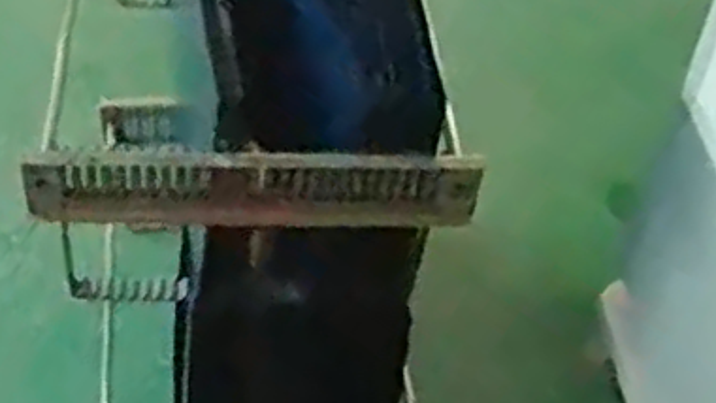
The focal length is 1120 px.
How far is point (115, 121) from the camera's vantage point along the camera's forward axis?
180.0cm

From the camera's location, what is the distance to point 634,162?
1.981 m

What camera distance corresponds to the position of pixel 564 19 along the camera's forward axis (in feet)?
7.808

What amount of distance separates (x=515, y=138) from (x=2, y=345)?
36.27 inches

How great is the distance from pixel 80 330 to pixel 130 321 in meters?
0.431

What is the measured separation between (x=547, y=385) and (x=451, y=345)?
0.156m

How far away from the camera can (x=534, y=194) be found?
1799 mm

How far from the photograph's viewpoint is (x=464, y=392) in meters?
1.730

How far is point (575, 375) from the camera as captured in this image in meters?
1.761

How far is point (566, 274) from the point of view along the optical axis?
5.842 feet

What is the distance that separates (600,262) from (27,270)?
37.56 inches

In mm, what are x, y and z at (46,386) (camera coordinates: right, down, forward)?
(-510, 304, 1807)

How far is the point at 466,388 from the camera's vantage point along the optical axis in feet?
5.684

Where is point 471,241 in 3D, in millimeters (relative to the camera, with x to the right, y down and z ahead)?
(175, 62, 1768)

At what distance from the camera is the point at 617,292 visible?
5.981ft

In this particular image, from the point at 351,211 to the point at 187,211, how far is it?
0.161 m

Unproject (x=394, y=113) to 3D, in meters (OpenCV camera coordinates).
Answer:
(0.035, -0.086, 1.110)

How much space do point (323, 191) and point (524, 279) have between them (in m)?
0.746
